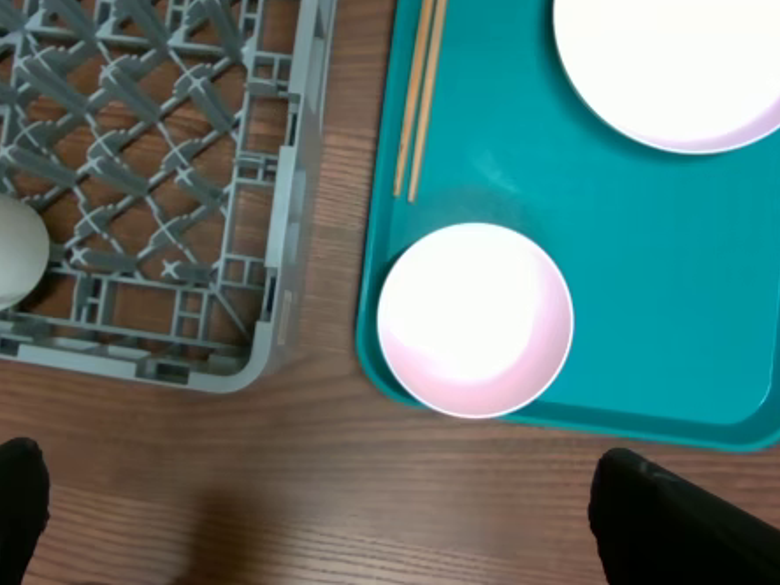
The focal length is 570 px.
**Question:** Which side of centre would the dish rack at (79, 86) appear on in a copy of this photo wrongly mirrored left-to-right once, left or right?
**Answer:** right

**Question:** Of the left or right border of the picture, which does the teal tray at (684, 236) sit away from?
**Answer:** left

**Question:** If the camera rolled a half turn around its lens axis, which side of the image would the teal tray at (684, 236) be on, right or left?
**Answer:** left

